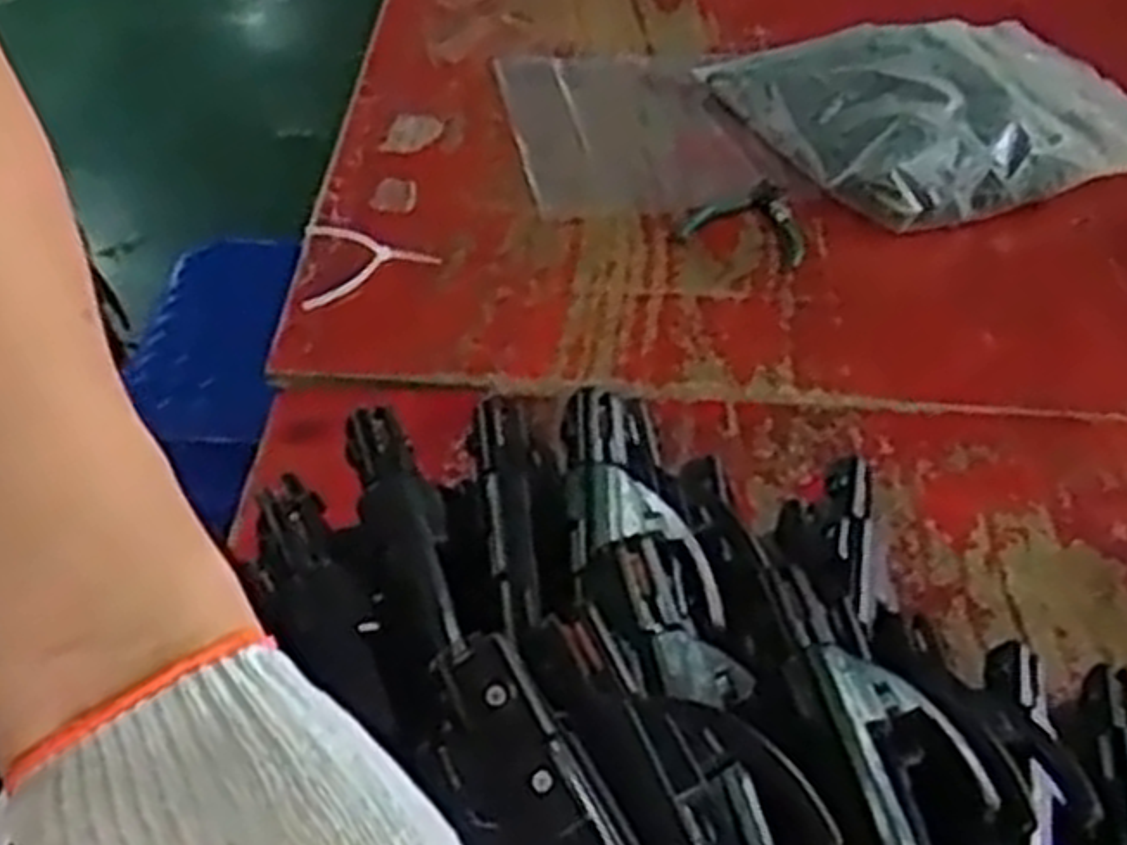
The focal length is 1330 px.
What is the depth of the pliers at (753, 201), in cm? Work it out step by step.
Opposite edges: (678, 223), (804, 258)
True span across the line of sight ≈ 10.3 cm
Span in the image = √((804 − 678)² + (258 − 223)²) = 131 px
Distance from the camera = focal length × true span ÷ span in the image = 1330 × 10.3 ÷ 131 = 104.6 cm
